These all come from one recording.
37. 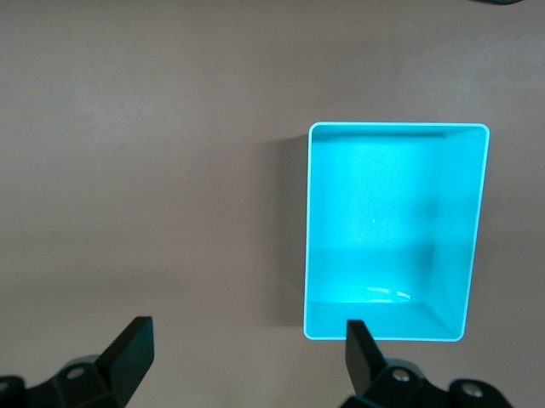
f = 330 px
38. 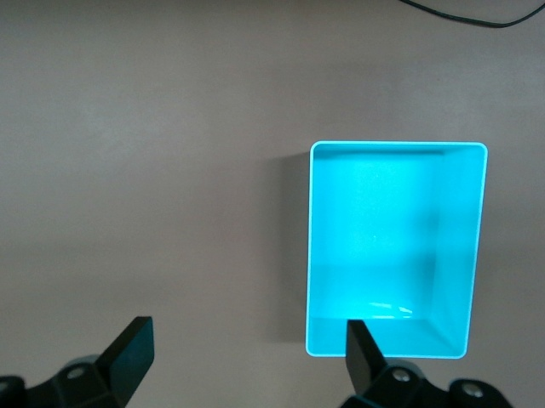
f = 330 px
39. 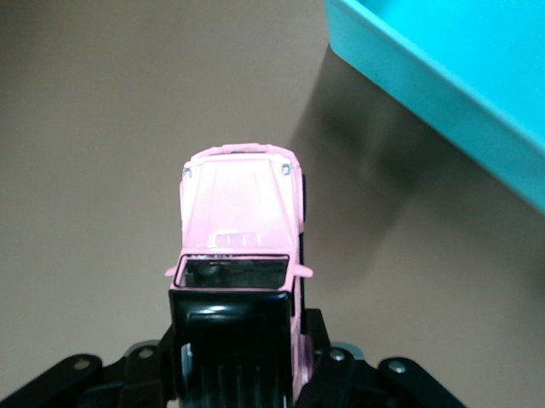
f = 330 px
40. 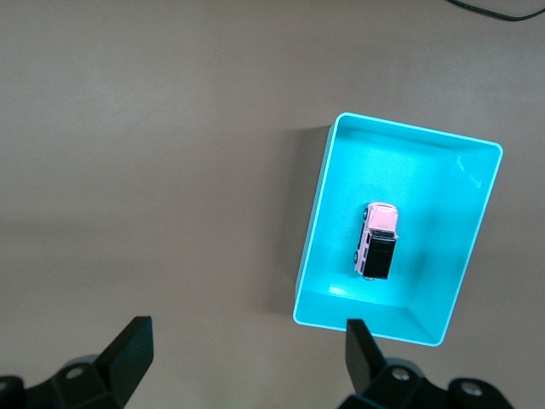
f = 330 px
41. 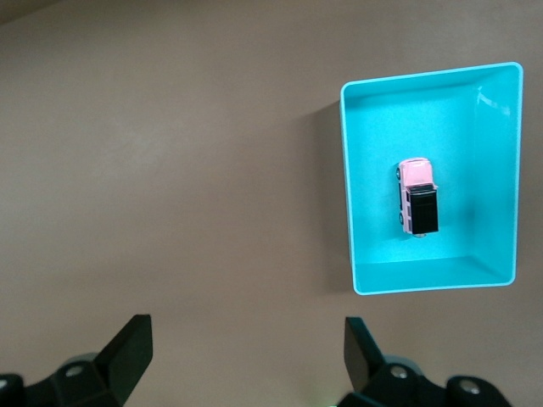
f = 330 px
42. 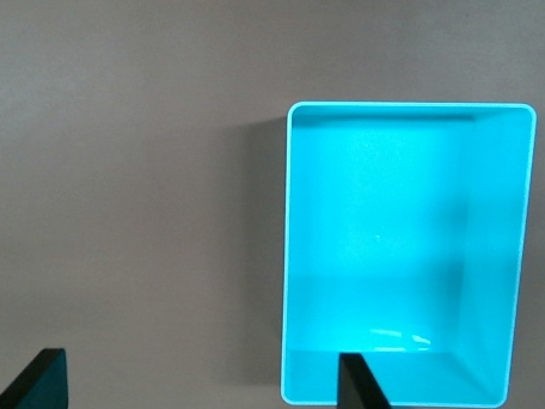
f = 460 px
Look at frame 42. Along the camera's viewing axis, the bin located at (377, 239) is 58 centimeters out.
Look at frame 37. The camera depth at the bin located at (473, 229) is 46 centimeters.
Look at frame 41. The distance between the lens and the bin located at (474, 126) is 54 centimeters.
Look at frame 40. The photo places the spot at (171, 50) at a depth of 52 centimeters.
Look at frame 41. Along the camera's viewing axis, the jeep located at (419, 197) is 53 centimeters out.
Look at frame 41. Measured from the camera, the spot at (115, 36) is 56 centimeters away.
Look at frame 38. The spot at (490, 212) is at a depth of 55 centimeters.
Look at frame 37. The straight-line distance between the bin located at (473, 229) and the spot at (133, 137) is 54 centimeters.
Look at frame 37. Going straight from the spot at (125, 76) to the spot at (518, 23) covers 62 centimeters.
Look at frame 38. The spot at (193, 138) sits 55 centimeters from the camera.
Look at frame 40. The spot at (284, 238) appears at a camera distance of 58 centimeters.
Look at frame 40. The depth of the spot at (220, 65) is 53 centimeters.
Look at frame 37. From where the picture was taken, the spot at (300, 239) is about 57 centimeters away.
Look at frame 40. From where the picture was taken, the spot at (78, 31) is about 52 centimeters away.
